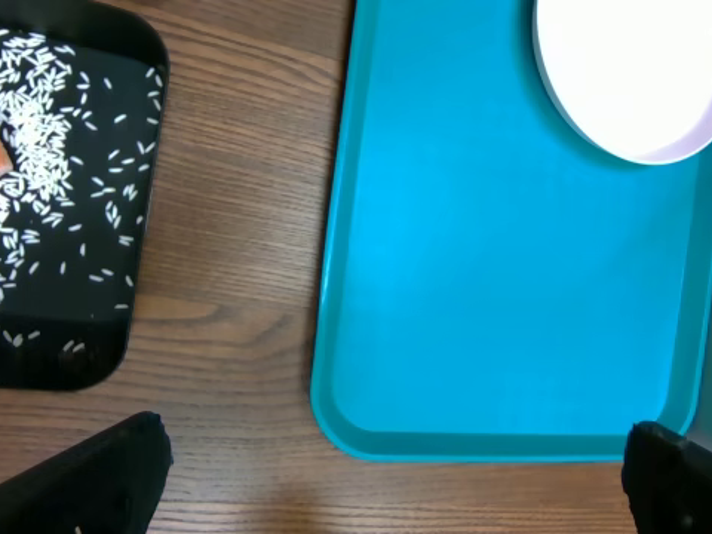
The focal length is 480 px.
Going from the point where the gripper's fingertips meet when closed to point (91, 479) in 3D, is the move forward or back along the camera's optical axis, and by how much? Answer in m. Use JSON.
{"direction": "back", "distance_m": 0.019}

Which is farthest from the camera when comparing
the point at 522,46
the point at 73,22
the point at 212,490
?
the point at 522,46

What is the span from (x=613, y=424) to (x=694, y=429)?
0.072m

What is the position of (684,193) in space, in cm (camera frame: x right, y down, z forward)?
(26.0, -5.8, 35.8)

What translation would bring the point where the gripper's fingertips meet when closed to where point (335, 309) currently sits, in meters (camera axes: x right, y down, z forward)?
(-0.019, -0.008, 0.209)

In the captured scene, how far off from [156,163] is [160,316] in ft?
0.285

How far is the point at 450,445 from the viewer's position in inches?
12.65

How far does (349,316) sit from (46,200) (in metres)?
0.178

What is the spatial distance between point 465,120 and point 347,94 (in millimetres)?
83

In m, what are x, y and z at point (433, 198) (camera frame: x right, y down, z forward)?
(0.052, -0.046, 0.317)

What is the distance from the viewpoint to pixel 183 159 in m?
0.286

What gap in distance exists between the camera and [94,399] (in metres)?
0.283

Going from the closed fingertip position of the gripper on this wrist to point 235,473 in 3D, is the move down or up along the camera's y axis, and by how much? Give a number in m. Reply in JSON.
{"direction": "down", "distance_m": 0.093}

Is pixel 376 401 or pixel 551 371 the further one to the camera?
pixel 551 371

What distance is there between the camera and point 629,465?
90 mm

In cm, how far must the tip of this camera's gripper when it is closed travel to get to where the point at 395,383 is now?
22.8

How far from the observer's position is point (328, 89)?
30.0cm

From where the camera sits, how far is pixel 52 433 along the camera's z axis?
0.280 m

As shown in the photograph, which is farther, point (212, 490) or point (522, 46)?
point (522, 46)

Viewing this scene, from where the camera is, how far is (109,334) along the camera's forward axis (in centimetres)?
28.0

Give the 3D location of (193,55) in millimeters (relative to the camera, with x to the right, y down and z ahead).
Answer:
(-92, -121, 284)

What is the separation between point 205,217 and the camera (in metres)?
0.290

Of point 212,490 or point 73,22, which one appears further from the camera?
point 212,490

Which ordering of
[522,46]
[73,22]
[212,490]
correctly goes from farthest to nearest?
[522,46] → [212,490] → [73,22]

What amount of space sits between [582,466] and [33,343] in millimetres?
373

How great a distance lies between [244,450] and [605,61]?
0.364 m

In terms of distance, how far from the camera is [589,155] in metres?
0.339
